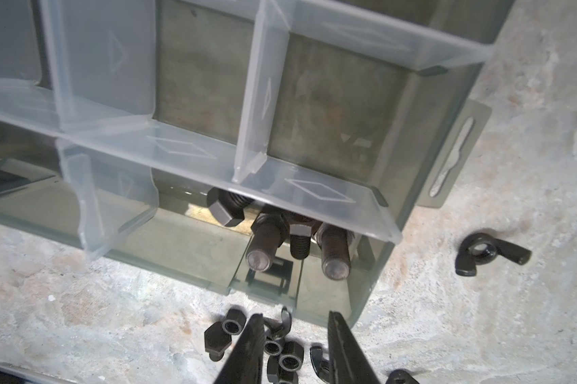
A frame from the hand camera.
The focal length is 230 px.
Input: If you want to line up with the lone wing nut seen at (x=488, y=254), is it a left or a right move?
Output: The lone wing nut seen at (x=488, y=254)? right.
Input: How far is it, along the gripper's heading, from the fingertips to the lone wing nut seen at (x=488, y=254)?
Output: About 5.4 centimeters, forward only.
